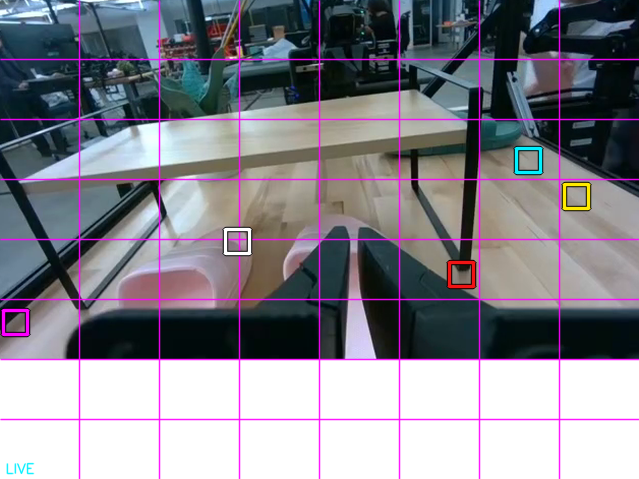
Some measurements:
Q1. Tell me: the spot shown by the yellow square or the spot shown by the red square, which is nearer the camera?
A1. spot shown by the red square

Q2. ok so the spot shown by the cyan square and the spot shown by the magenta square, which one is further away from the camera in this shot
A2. spot shown by the cyan square

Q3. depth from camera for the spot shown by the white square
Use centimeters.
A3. 43.4

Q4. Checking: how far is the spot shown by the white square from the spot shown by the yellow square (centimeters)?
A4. 51.6

